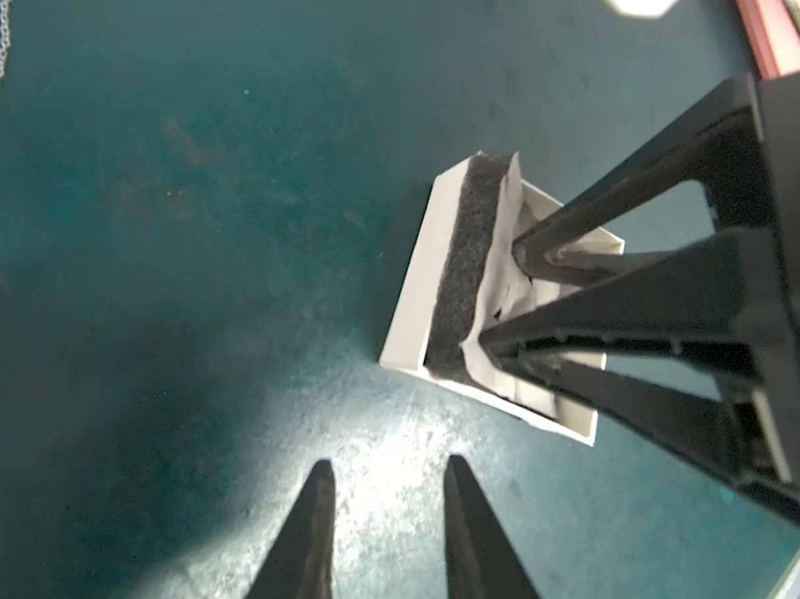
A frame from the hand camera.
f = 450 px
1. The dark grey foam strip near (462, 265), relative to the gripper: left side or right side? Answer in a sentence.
To line up with the dark grey foam strip near (462, 265), the gripper must shift right.
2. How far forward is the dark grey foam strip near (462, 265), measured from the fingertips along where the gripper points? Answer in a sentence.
Along the gripper's pointing direction, the dark grey foam strip near (462, 265) lies ahead of the fingertips by 2.7in.
